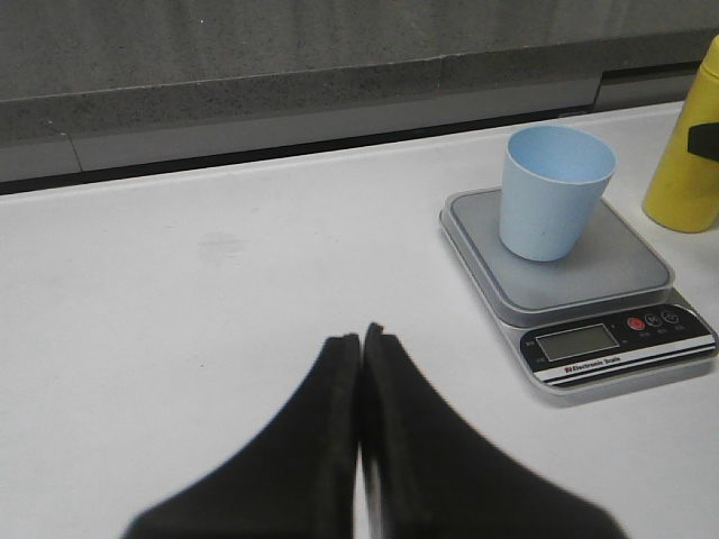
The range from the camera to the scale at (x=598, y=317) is 407 millimetres.
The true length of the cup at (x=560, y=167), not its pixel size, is 102 millimetres.
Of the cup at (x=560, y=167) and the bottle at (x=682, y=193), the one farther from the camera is the bottle.
